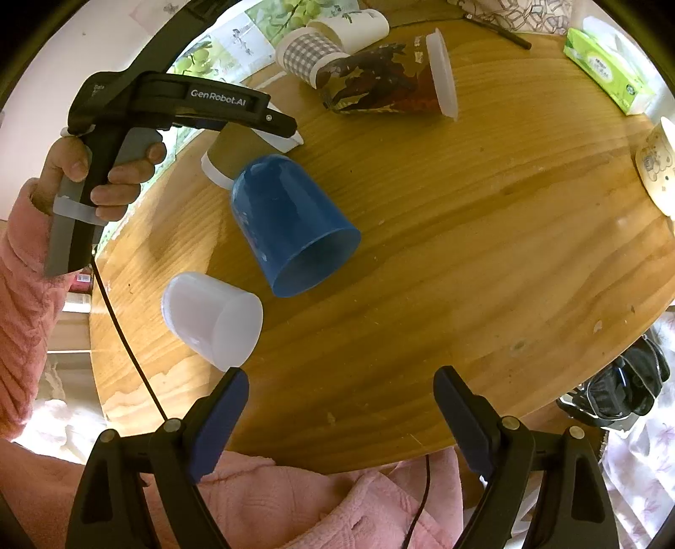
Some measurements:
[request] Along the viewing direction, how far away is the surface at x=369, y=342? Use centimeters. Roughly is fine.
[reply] 20cm
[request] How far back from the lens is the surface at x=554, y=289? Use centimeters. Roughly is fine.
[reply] 15cm
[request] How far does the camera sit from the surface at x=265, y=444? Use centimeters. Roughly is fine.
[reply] 22cm
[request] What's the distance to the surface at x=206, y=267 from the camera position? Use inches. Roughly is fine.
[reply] 10in
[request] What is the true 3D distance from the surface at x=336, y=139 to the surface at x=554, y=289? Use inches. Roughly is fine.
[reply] 9in
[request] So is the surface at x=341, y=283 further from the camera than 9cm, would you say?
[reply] Yep
